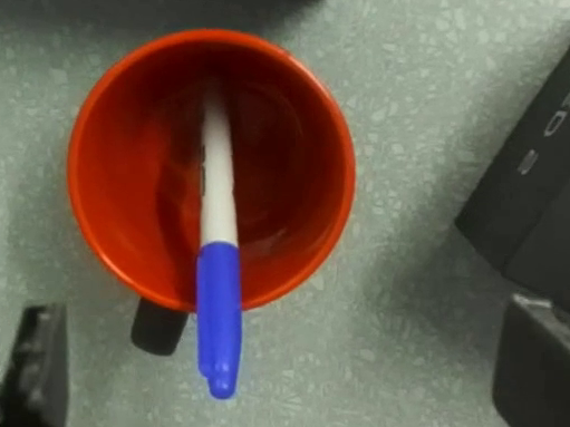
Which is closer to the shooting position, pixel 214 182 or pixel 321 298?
pixel 214 182

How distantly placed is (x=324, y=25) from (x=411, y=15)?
3.2cm

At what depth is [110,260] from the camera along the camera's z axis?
254 millimetres

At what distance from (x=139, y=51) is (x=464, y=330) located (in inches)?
7.21

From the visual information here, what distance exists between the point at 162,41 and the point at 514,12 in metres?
0.145

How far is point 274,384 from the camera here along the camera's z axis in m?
0.355

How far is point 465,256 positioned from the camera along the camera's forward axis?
13.50 inches

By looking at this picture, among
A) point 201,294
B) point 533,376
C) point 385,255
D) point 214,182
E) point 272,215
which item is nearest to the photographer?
point 533,376

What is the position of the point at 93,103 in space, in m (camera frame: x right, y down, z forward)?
(-0.059, -0.035, 0.249)

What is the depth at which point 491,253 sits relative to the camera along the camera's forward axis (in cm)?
28.3

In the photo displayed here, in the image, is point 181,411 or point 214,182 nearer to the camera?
point 214,182

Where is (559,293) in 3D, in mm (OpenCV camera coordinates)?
(78, 24, 260)

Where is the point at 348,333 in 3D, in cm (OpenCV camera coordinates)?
(2.5, 5.0, 35.0)

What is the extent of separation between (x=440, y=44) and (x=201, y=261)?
0.136m

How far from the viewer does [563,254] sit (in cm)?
26.0

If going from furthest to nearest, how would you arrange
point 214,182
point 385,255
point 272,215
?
point 385,255
point 272,215
point 214,182

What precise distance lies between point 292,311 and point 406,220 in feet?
0.193

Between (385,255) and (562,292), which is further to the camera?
(385,255)

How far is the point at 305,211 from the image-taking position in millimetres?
292

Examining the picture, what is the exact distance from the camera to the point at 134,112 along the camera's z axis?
0.949 feet

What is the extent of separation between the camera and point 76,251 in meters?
0.347

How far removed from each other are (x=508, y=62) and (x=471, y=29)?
0.018 m

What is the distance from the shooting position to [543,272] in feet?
0.857
